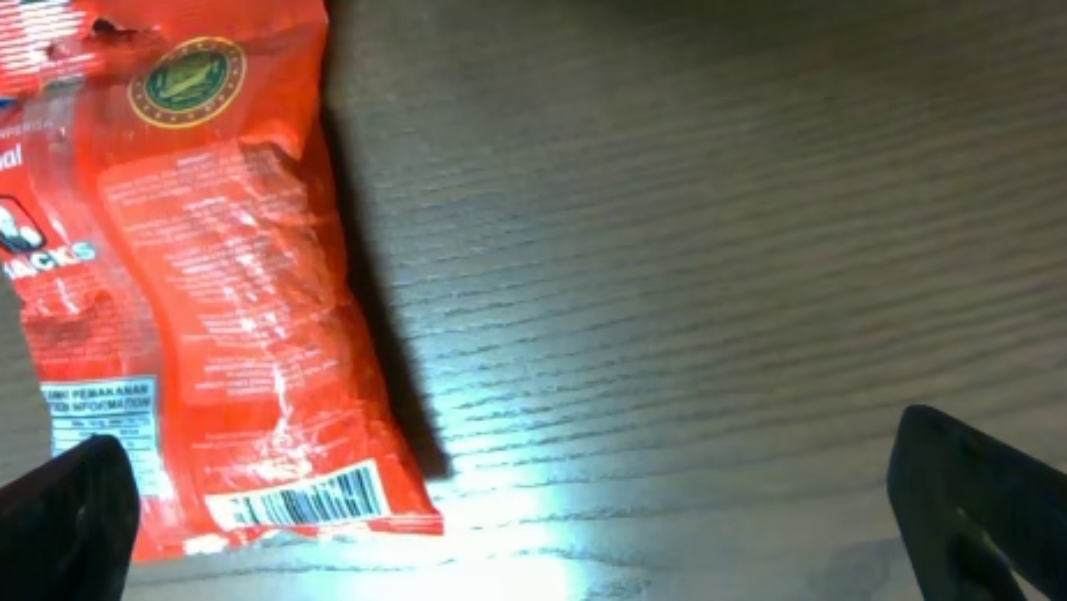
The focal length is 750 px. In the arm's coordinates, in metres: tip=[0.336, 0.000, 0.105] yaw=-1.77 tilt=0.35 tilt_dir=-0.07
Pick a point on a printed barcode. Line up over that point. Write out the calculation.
Printed barcode: pixel (333, 498)
Going straight down, the gripper lands at: (515, 303)
Gap right in the picture ≈ -0.046 m
Gap up in the picture ≈ -0.047 m
Picture right, in the arm's axes = (cos(yaw), sin(yaw)) = (cos(-1.77), sin(-1.77)) = (-0.198, -0.980)
Picture up, in the arm's axes = (-sin(yaw), cos(yaw)) = (0.980, -0.198)
Move = gap right · picture right + gap up · picture up = -0.046 · (-0.198, -0.980) + (-0.047) · (0.980, -0.198) = (-0.037, 0.054) m
Target = tip + move = (0.336, 0.000) + (-0.037, 0.054) = (0.299, 0.054) m
Distance to move = √((-0.037)² + 0.054²) = 0.065 m
Lined up already (within 0.02 m)? 0.065 ≥ 0.02, so no
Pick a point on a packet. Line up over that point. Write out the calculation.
Packet: pixel (109, 93)
Going straight down, the gripper lands at: (515, 303)
Gap right in the picture ≈ -0.100 m
Gap up in the picture ≈ 0.055 m
Picture right, in the arm's axes = (cos(yaw), sin(yaw)) = (cos(-1.77), sin(-1.77)) = (-0.198, -0.980)
Picture up, in the arm's axes = (-sin(yaw), cos(yaw)) = (0.980, -0.198)
Move = gap right · picture right + gap up · picture up = -0.100 · (-0.198, -0.980) + 0.055 · (0.980, -0.198) = (0.074, 0.087) m
Target = tip + move = (0.336, 0.000) + (0.074, 0.087) = (0.410, 0.087) m
Distance to move = √(0.074² + 0.087²) = 0.114 m
Lined up already (within 0.02 m)? 0.114 ≥ 0.02, so no
